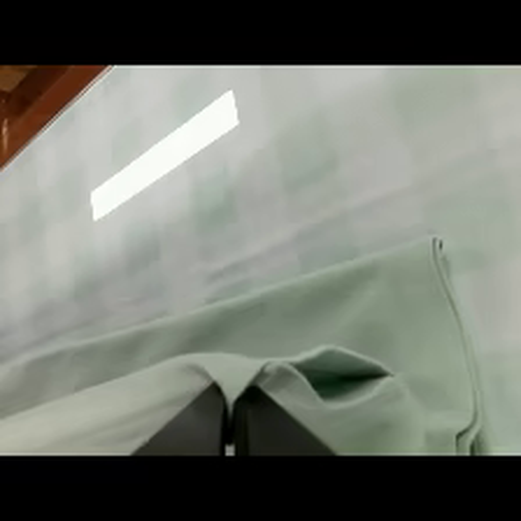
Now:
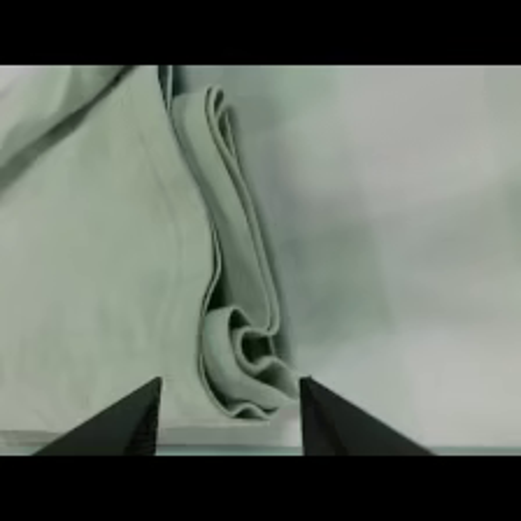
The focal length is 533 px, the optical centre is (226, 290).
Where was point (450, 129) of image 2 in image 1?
out of view
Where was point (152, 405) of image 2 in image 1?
on the gripper
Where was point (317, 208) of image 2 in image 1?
[510, 317]
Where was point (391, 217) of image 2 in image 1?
out of view
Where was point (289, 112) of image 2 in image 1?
[485, 246]
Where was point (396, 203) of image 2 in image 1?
out of view
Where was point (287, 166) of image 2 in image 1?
[482, 285]
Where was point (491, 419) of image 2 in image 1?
out of view
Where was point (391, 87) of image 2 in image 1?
out of view
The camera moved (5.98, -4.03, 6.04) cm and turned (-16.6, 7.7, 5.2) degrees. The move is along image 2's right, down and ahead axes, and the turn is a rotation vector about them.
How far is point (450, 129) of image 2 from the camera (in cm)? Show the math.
Match in image 1: out of view, so can't triangulate
Depth ≈ 15.7 cm
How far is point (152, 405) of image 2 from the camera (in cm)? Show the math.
Match in image 1: it moves with the camera, so can't triangulate
Depth ≈ 17.3 cm
